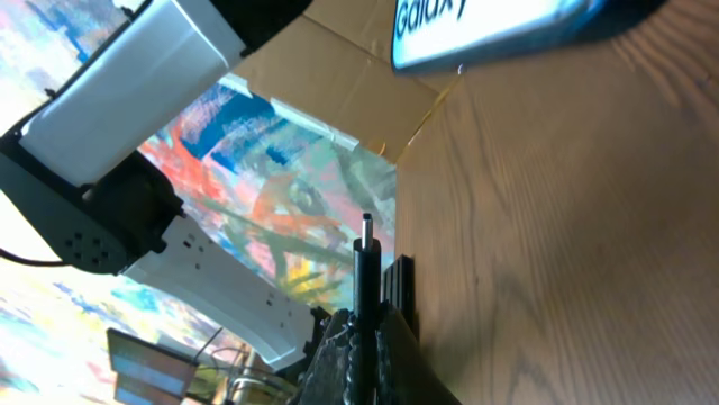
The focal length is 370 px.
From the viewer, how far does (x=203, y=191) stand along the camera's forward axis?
1.100 meters

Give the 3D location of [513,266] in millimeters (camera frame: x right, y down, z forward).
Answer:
(170, 70, 391)

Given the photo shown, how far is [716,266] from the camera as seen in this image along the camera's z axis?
0.753 ft

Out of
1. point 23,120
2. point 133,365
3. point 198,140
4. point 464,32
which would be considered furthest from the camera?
point 133,365

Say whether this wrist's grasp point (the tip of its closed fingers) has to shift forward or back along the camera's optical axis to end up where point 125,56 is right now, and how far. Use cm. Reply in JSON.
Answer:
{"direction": "forward", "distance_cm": 11.8}

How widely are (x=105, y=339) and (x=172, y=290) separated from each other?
1.965 m

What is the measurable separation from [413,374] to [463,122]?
646 mm

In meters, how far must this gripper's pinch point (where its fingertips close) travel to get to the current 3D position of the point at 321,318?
0.360

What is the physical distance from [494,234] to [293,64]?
1.880 ft

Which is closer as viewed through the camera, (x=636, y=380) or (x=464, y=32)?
(x=464, y=32)

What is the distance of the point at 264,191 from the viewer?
107.4cm

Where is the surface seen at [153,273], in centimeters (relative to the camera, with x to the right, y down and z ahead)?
(-17.6, 6.4, 31.5)

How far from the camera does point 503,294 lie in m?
0.388

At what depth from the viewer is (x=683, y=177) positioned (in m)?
0.270

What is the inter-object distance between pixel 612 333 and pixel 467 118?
0.449m

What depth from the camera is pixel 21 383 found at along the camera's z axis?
7.710 ft

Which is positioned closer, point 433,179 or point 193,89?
point 193,89

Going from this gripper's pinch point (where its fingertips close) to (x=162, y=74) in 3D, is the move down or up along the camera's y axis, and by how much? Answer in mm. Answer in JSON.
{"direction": "up", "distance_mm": 111}

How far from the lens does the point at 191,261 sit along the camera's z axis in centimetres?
33.8

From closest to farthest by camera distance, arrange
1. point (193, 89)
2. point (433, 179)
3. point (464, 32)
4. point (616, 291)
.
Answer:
point (464, 32), point (193, 89), point (616, 291), point (433, 179)

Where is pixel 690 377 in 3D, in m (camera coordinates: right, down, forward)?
(0.201, 0.106, 0.218)

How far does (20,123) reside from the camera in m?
0.250

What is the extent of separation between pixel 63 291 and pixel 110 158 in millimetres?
1782

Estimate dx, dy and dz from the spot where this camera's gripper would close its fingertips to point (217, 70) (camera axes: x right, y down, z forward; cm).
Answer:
(-8.3, -11.3, 12.3)

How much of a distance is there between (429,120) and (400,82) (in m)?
0.106

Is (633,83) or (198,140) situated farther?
(198,140)

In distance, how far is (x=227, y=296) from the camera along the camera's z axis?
14.10 inches
